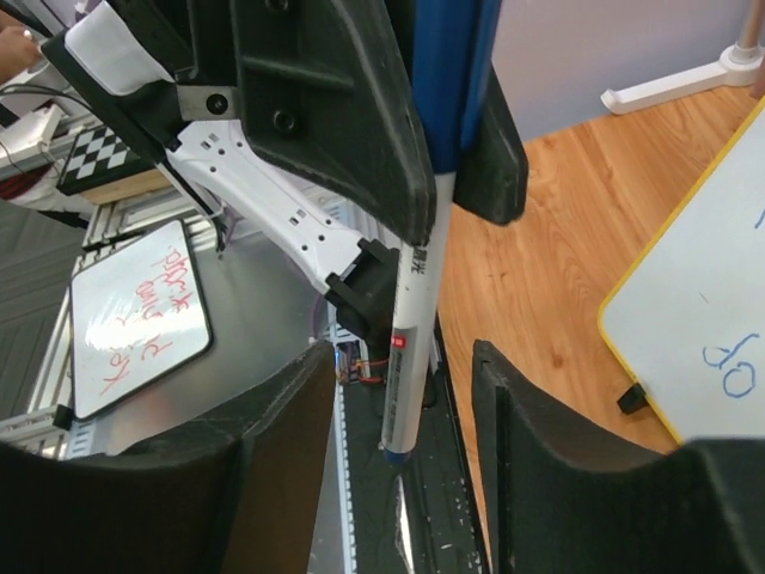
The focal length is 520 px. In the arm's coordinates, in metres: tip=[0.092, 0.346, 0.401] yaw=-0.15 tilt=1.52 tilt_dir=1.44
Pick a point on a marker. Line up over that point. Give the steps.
Marker: at (456, 23)
Spot straight below the gripper: (527, 568)
Error right in the picture ≈ 0.033 m (as if seen from straight overhead; perspective puts the point's pixel left of the landing spot)
Error up in the picture ≈ 0.007 m
Picture right, in the arm's axes = (cos(yaw), sin(yaw)) = (cos(-0.15), sin(-0.15)) = (0.989, -0.149)
Picture up, in the arm's axes = (-sin(yaw), cos(yaw)) = (0.149, 0.989)
Move = error right × picture right + error up × picture up = 0.033 × (0.989, -0.149) + 0.007 × (0.149, 0.989) = (0.034, 0.002) m
New position = tip + move = (0.092, 0.346) + (0.034, 0.002) = (0.126, 0.348) m
Length of the move = √(0.034² + 0.002²) = 0.034 m
Lined up to begin with (within 0.02 m)? 0.034 ≥ 0.02, so no
